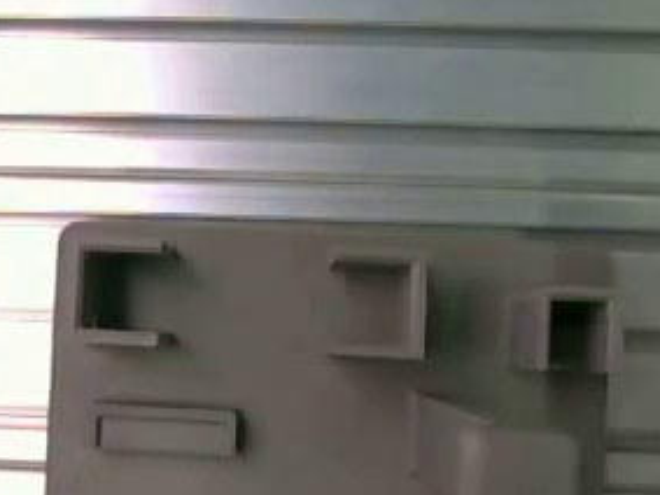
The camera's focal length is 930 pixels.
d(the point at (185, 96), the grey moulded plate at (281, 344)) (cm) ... 10.8
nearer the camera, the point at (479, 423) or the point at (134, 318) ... point at (479, 423)
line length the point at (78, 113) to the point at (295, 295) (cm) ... 11.6
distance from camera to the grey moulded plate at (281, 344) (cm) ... 36.1
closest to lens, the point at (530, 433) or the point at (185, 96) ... point at (530, 433)
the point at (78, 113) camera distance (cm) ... 37.3
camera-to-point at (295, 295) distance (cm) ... 36.3
